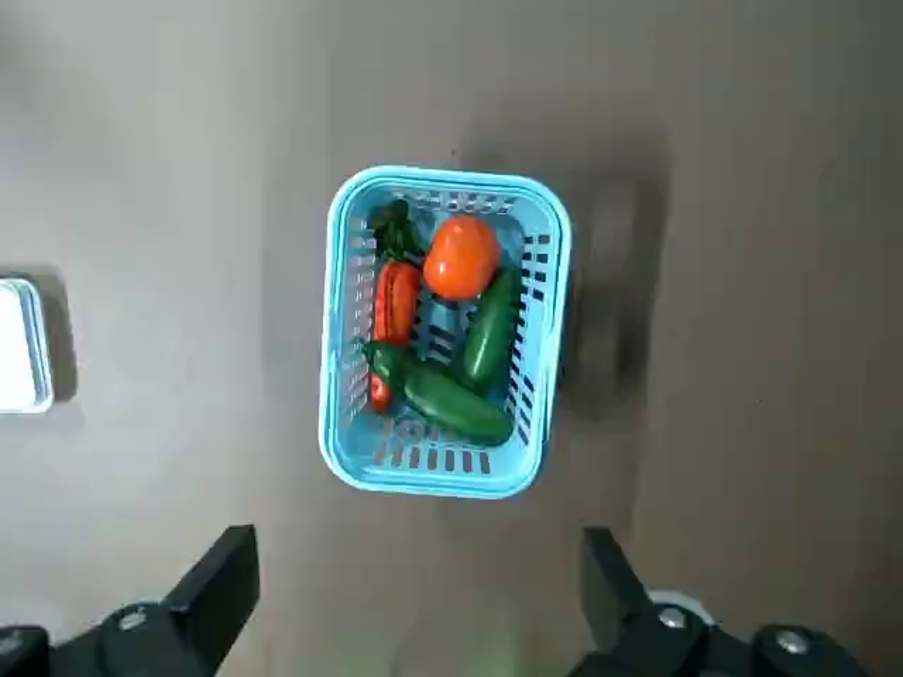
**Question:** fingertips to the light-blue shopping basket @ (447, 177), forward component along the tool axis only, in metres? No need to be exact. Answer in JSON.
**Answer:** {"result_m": 0.30}

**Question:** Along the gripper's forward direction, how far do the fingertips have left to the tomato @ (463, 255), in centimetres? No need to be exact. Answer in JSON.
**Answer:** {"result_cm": 37}

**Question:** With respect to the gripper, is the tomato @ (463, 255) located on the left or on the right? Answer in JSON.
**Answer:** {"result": "right"}

